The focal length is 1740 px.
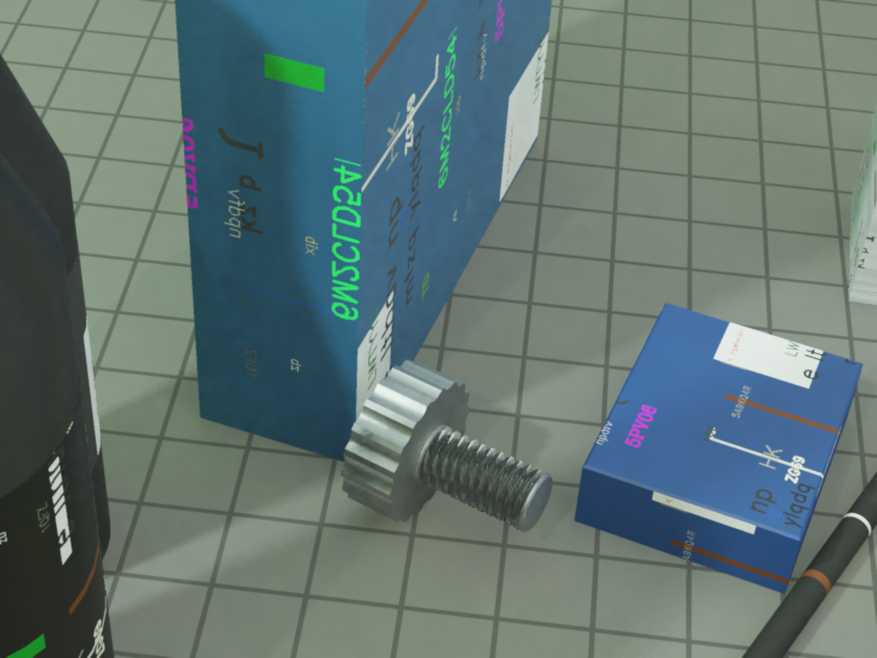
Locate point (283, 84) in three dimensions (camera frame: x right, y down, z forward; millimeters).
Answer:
(-42, -67, 477)

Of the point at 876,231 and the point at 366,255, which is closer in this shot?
the point at 366,255

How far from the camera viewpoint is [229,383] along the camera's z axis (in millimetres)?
564

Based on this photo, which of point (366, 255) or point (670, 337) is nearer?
point (366, 255)

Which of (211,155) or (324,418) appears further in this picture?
(324,418)

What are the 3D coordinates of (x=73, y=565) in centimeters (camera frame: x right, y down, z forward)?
(-8.2, 5.3, 38.9)

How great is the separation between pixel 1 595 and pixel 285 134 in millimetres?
170

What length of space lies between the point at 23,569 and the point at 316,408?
19.4 cm

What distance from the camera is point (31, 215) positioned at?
13.57 inches

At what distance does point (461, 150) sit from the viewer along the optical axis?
0.589 metres

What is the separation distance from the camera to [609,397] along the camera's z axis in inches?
23.56

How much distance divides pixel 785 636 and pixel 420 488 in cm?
12.1

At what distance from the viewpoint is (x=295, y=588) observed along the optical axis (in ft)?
1.739

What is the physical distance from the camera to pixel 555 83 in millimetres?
738

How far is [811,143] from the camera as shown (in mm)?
715

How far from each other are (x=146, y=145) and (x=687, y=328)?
0.780 ft

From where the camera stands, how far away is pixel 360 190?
492 millimetres
